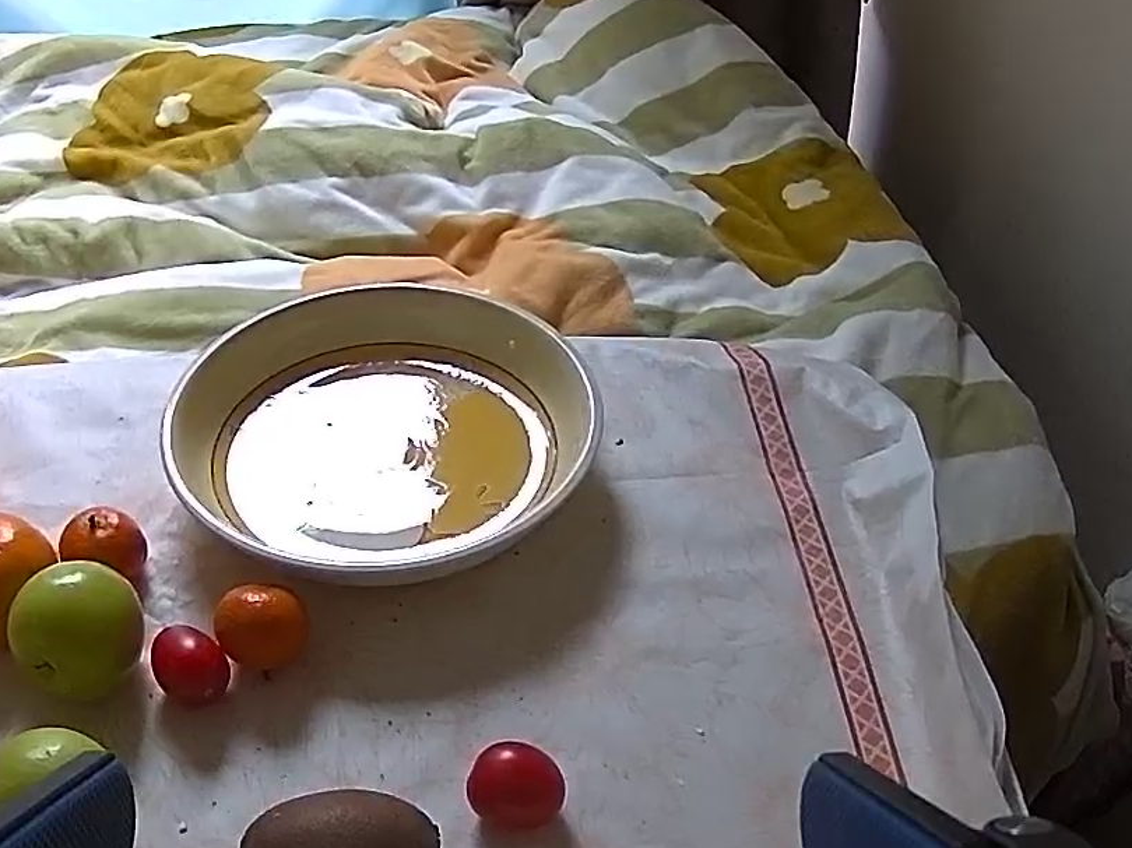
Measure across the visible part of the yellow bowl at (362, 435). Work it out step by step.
Actual size: about 20.0 cm
Opposite edges: (162, 433), (598, 433)
Size in pixels = 598 - 162 = 436 px
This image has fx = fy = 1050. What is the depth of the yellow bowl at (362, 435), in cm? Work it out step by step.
Distance = focal length * actual size / size in pixels = 1050 * 20.0 / 436 = 48.2 cm
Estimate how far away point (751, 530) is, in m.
0.464
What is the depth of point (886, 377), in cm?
76.0
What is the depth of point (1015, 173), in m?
1.041
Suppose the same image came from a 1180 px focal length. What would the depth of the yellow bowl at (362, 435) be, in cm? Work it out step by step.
Distance = focal length * actual size / size in pixels = 1180 * 20.0 / 436 = 54.1 cm
